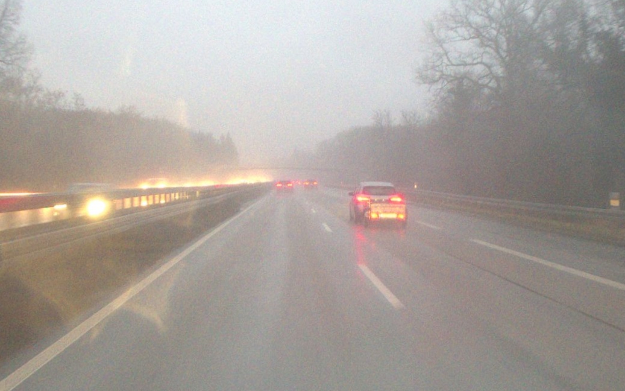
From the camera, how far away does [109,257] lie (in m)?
17.0

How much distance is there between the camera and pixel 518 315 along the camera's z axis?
11.5 m

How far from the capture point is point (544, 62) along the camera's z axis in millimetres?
59622

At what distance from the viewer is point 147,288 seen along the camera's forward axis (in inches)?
548

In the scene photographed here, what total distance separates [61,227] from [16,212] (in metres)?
2.72

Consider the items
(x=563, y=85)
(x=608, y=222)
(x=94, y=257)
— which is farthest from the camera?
(x=563, y=85)

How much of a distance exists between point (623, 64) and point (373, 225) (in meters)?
35.6

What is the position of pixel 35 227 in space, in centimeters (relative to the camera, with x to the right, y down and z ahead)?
(-419, 45, 1470)

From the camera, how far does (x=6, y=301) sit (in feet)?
35.9

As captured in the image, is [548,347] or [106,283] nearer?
[548,347]

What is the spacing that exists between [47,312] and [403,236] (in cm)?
2217

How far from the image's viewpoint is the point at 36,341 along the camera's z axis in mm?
9182

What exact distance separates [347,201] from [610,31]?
3487cm

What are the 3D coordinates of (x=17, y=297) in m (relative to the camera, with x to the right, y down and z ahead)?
(-3.41, 1.13, 11.25)

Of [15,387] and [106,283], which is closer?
[15,387]

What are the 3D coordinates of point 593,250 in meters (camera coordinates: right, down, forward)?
(8.97, 1.67, 31.07)

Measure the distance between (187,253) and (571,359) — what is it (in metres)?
12.1

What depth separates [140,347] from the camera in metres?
9.04

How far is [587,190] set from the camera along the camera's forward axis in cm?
3106

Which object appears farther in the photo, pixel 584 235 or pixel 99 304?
pixel 584 235

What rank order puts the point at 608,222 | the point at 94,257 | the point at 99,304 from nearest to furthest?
the point at 99,304
the point at 94,257
the point at 608,222

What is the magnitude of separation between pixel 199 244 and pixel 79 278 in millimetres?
9884

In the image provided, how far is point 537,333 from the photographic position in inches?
408
